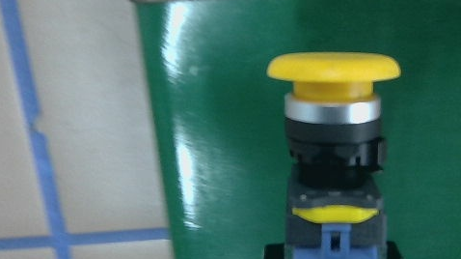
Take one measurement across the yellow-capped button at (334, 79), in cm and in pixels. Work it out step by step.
Real span ≈ 1.5 cm
Endpoints: (334, 52), (334, 101)
Span in the image = 101 - 52 = 49 px
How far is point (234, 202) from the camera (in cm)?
21.3
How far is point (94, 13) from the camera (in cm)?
24.7
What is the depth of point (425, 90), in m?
0.204
